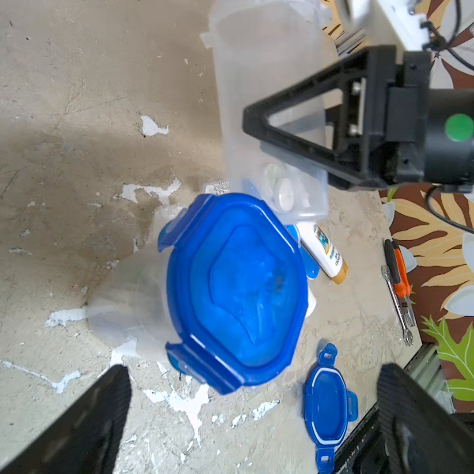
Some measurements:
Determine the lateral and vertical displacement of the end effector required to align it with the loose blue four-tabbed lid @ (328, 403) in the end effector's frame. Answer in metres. 0.087 meters right and 0.278 meters down
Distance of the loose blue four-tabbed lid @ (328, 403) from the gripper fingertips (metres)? 0.337 meters
